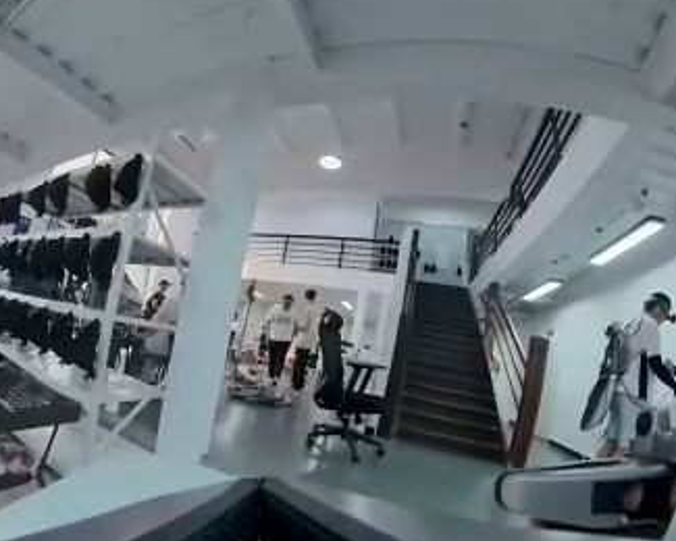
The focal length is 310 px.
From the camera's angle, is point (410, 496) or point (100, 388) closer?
point (100, 388)

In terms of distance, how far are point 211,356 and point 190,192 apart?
1.05m

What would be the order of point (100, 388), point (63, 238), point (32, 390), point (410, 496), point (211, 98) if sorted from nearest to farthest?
point (32, 390)
point (100, 388)
point (63, 238)
point (410, 496)
point (211, 98)

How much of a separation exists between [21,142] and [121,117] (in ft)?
6.64

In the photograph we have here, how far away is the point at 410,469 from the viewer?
2.25 metres

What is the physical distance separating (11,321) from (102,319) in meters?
0.95

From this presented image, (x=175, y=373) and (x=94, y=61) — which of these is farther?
(x=94, y=61)

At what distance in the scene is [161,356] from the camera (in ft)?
8.59

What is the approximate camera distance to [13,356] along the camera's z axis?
1.26 metres

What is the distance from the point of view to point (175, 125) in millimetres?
2382

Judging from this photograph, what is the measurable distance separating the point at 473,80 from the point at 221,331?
6.762ft

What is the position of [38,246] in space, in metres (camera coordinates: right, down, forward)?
(-1.746, -0.225, 1.353)

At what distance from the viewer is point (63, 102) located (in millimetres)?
2238

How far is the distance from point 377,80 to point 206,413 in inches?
87.41

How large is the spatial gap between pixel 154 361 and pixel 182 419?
63.58 inches

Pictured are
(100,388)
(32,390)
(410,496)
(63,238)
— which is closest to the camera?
(32,390)

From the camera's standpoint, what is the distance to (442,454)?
108.04 inches

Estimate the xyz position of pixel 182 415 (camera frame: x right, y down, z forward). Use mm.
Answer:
(-833, 788, 1444)

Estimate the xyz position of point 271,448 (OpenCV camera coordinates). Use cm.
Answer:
(-46.1, 135.6, 211.1)

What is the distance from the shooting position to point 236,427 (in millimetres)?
2398

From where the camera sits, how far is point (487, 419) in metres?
3.32

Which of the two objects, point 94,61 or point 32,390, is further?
point 94,61

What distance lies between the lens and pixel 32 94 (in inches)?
79.13
